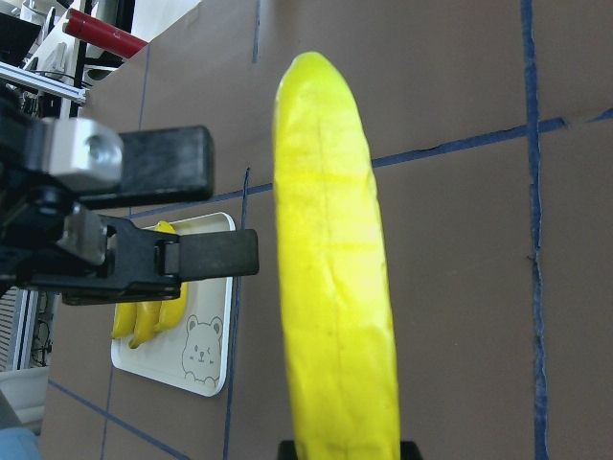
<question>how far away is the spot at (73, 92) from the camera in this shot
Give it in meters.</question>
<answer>The spot at (73, 92) sits about 1.242 m away.</answer>
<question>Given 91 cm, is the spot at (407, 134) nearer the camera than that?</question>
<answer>Yes</answer>
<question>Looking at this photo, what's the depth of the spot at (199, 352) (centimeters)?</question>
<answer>I'd say 67.7 cm.</answer>
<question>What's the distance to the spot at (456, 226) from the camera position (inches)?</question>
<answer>Approximately 16.2 in.</answer>
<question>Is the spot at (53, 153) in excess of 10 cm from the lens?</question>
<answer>Yes</answer>
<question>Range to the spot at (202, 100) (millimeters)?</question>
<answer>Its depth is about 789 mm.</answer>
